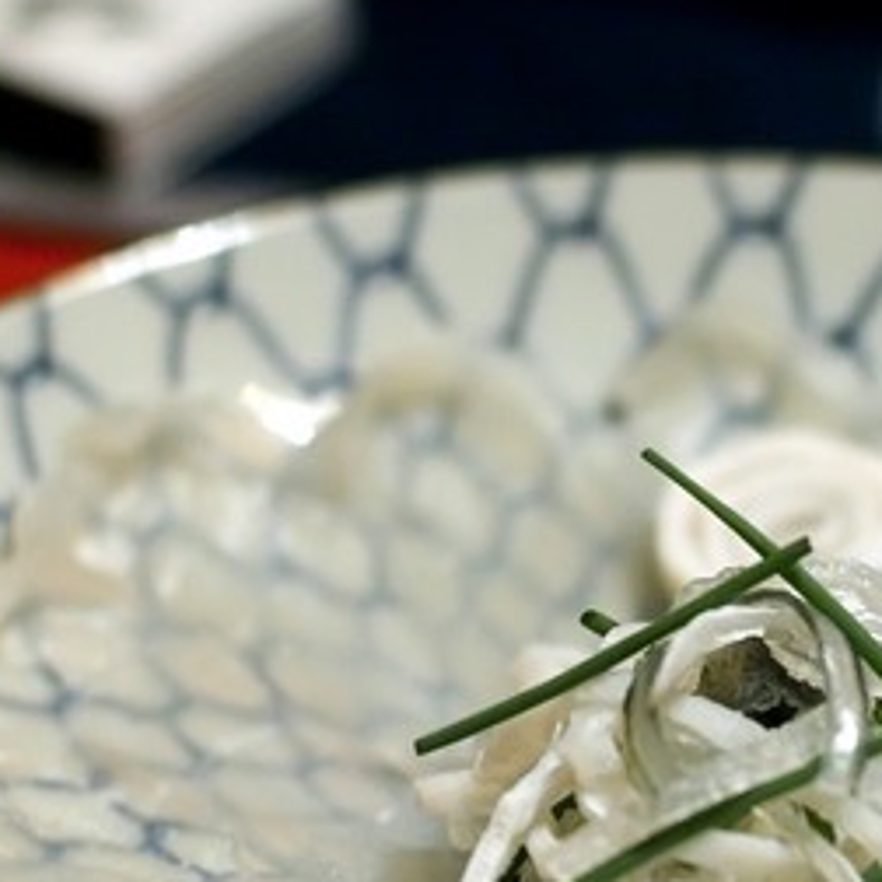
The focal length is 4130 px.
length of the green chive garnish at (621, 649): 4.7 cm
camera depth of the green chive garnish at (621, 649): 44.9 cm
